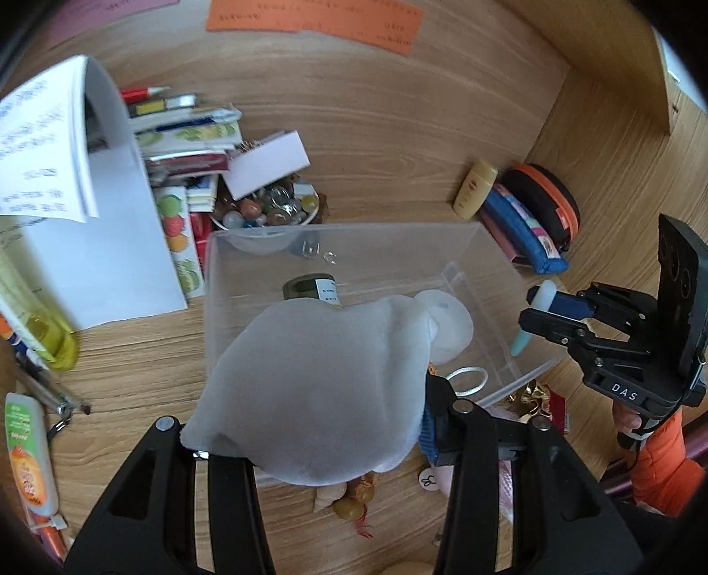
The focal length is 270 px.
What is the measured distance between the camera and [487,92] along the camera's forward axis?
0.913 ft

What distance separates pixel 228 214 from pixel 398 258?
0.163 meters

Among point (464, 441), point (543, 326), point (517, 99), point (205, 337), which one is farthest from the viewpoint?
point (517, 99)

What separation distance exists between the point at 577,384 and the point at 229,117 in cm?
48.0

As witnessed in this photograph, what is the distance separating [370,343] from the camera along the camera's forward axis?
0.092 meters

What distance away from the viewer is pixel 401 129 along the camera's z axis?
11.76 inches

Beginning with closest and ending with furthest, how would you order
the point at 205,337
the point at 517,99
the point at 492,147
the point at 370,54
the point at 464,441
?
1. the point at 464,441
2. the point at 205,337
3. the point at 370,54
4. the point at 517,99
5. the point at 492,147

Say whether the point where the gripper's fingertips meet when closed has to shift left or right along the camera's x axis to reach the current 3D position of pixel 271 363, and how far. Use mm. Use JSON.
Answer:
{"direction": "left", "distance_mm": 25}

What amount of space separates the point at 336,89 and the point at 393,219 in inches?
7.56

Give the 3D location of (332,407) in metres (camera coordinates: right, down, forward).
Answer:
(-0.006, 0.036, 0.076)

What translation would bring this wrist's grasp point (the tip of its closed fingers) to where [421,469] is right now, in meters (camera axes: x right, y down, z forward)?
(0.053, 0.109, 0.042)

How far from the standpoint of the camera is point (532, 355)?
209 mm

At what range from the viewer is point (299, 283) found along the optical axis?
18.6 centimetres

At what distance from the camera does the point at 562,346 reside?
0.589ft

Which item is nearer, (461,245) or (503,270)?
(503,270)

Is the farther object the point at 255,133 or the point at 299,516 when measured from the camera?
the point at 255,133

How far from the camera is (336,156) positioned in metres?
0.298

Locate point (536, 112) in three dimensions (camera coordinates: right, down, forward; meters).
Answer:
(0.315, -0.301, 0.319)

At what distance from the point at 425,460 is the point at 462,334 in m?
0.113

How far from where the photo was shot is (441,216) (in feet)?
1.332

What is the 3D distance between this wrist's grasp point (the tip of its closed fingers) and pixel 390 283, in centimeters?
16.2

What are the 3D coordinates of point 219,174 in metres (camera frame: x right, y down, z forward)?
(-0.115, -0.095, 0.198)

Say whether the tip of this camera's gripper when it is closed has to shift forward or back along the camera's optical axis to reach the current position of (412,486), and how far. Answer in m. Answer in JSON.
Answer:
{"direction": "forward", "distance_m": 0.032}

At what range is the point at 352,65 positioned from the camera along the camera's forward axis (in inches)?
8.34

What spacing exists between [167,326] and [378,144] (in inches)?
12.09

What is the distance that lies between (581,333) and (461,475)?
0.150 metres

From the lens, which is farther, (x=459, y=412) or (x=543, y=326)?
(x=543, y=326)
